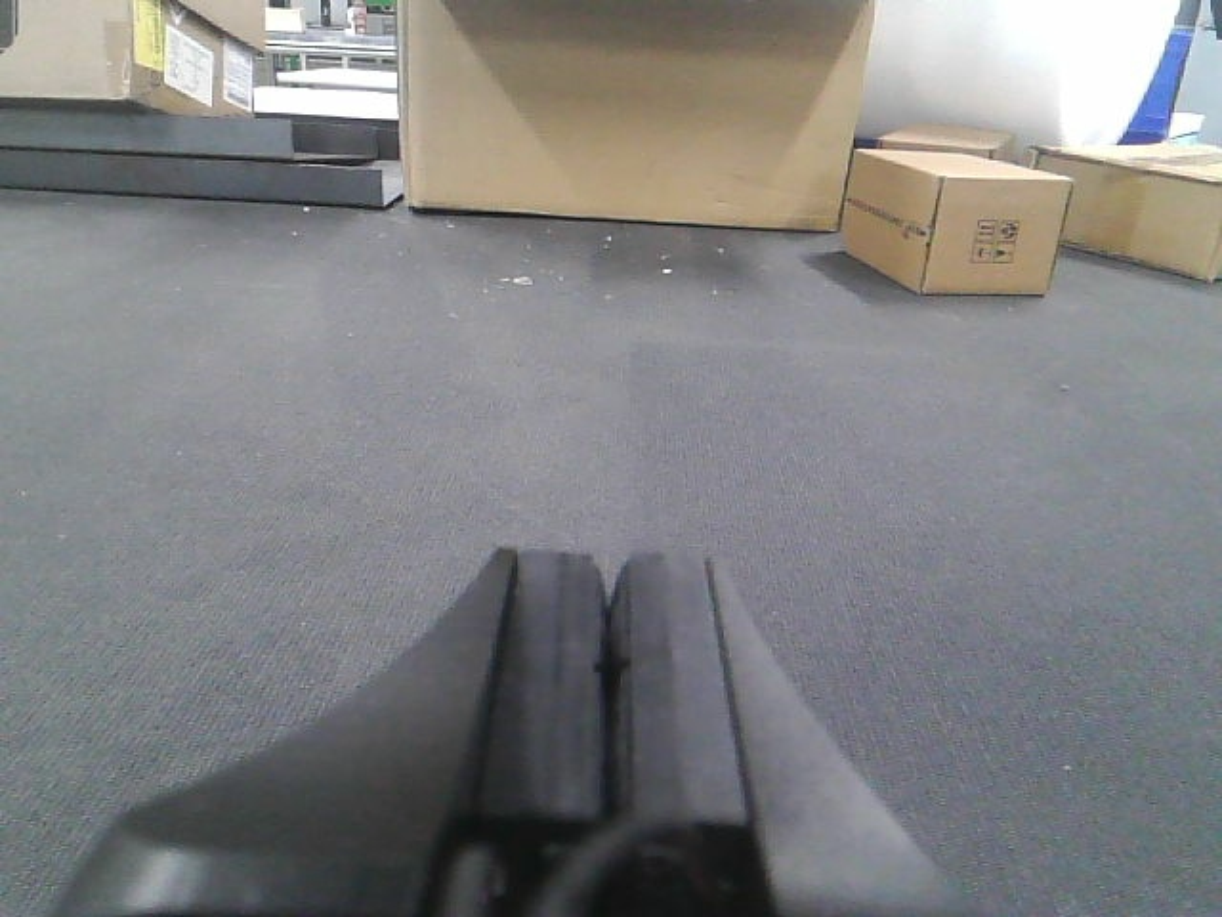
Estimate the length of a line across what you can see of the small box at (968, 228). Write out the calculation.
Actual size: about 19.6 cm
Opposite edges: (842, 206), (1059, 244)
Apparent size = sqrt((1059 - 842)^2 + (244 - 206)^2) = 220 px
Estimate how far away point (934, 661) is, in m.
0.329
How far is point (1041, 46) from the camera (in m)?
1.002
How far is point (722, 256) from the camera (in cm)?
85.2
